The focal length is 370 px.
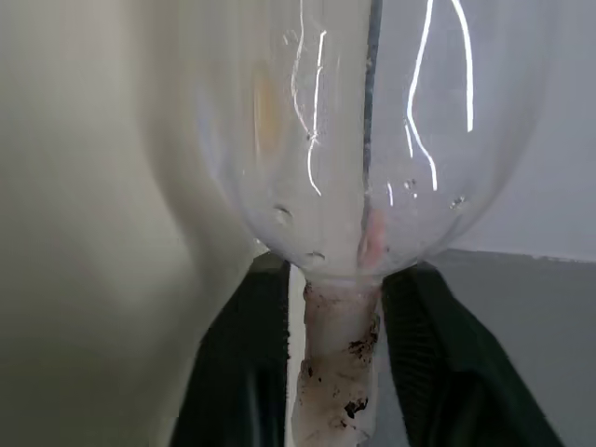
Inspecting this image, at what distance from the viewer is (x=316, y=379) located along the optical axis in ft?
0.291

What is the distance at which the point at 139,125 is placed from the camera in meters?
0.076

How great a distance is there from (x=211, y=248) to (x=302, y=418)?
0.049 m

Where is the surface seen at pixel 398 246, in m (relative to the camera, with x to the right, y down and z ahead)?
(0.022, 0.005, 0.079)

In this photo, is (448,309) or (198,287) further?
(198,287)

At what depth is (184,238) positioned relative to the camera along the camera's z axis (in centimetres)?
8.7

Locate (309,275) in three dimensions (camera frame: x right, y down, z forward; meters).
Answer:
(0.003, 0.011, 0.083)

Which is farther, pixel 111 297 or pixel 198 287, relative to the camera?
pixel 198 287

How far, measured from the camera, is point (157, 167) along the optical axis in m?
0.080

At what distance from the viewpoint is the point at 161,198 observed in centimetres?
8.1

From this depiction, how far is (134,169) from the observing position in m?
0.075

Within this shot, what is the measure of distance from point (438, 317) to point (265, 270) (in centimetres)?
3.5

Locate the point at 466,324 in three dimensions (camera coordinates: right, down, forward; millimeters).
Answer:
(31, 18, 66)

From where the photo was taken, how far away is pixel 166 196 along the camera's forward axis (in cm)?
8.2

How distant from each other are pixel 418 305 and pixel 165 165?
0.200 feet

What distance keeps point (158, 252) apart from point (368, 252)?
4.5 centimetres

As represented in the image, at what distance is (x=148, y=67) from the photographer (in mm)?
77

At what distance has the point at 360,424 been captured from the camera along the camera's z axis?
0.090 m

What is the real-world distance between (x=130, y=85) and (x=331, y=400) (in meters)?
0.084

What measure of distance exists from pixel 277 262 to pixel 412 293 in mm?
29
